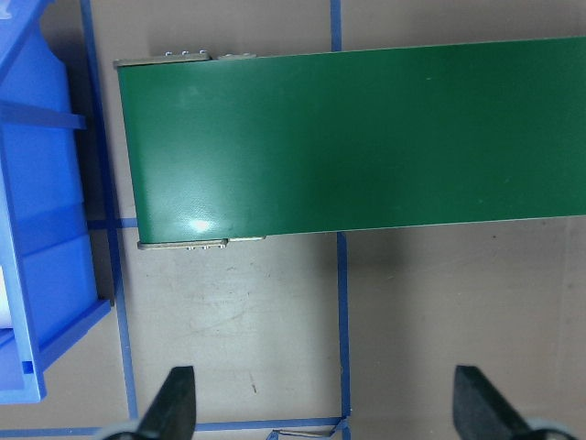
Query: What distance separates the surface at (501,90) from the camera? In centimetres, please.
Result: That's 35.5 centimetres.
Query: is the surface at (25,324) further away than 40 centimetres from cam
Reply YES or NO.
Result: NO.
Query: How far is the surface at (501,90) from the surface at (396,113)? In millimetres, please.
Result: About 90 millimetres, straight-line.
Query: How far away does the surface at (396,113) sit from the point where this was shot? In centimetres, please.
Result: The camera is 35.8 centimetres from the surface at (396,113).
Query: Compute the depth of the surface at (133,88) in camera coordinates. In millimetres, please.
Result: The camera is 353 millimetres from the surface at (133,88).
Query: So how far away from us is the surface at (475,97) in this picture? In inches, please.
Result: About 14.0 inches from the camera.
